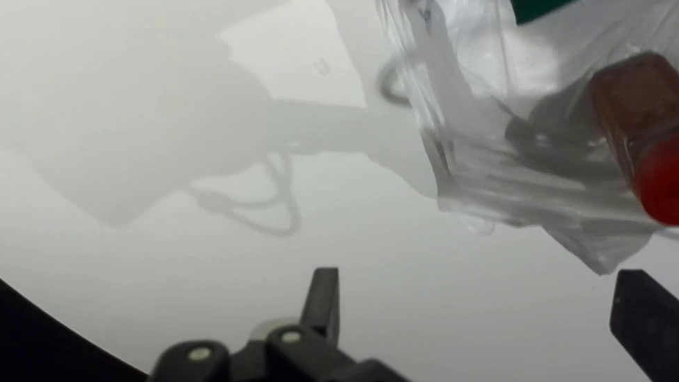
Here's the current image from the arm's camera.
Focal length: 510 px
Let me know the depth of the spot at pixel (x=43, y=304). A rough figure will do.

approx. 55 centimeters

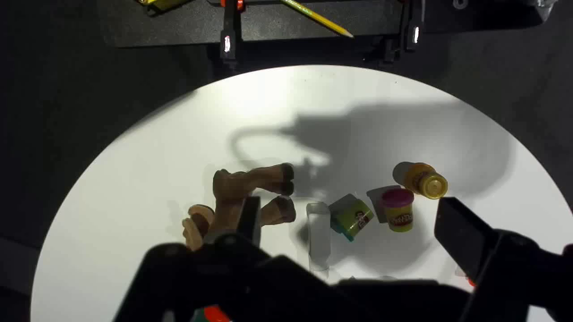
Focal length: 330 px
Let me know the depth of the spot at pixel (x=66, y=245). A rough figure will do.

approx. 56 centimeters

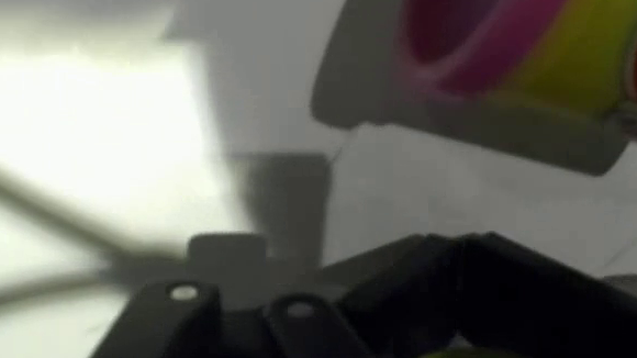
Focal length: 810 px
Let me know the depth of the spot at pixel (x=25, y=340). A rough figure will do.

approx. 16 centimeters

